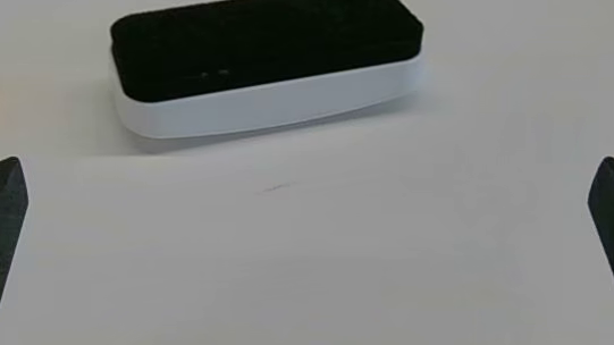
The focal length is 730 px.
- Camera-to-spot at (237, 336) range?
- 28.0 centimetres
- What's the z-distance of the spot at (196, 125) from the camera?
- 34.4 centimetres
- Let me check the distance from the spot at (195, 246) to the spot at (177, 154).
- 5.8 centimetres
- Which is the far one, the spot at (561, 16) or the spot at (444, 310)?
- the spot at (561, 16)
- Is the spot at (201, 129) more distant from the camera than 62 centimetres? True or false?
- false
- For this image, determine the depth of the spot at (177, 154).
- 34.9 centimetres
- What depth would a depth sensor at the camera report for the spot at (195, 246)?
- 31.0 centimetres
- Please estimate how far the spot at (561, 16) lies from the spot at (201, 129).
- 22.9 centimetres
